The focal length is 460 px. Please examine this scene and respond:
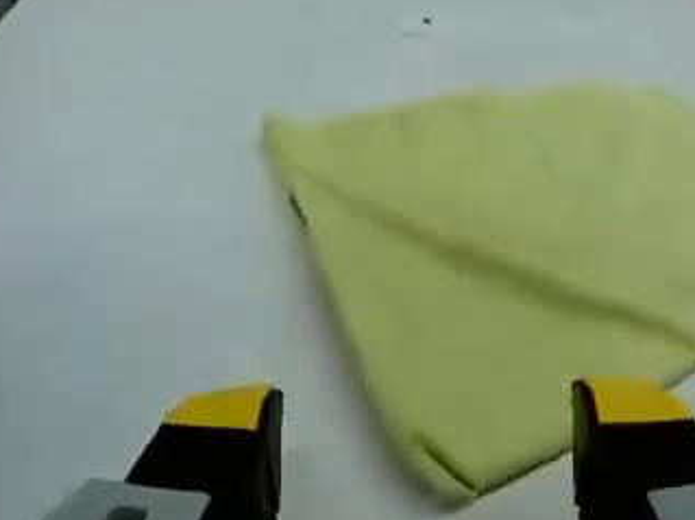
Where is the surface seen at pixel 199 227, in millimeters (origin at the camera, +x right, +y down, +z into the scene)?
(-73, -14, 219)

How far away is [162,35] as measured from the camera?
1.141 ft

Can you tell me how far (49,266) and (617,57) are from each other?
19.60 inches

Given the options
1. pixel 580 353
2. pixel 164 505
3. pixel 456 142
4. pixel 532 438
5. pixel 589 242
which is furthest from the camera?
pixel 456 142

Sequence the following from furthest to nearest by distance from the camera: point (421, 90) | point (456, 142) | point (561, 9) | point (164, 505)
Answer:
point (561, 9) → point (421, 90) → point (456, 142) → point (164, 505)

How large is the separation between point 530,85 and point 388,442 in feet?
0.927

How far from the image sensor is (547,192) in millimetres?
233

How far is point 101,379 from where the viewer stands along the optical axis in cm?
16.7

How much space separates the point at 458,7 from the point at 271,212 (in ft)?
1.088

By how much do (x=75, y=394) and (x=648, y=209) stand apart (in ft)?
1.004

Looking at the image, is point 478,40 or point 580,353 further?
point 478,40

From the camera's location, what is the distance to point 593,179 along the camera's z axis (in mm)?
242

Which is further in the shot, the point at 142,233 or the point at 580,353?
the point at 142,233

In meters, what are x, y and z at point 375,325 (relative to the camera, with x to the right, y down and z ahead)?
(0.011, 0.026, 0.183)

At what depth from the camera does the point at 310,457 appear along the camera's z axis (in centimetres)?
15.5

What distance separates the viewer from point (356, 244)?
0.210 metres

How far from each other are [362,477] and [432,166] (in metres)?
0.163

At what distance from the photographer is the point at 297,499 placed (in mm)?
145

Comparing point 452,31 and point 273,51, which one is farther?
point 452,31

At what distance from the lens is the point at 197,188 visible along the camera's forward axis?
235 mm

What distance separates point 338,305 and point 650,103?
0.318 meters

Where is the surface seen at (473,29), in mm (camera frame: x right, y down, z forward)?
(113, -213, 379)

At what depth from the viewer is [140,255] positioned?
0.677 ft
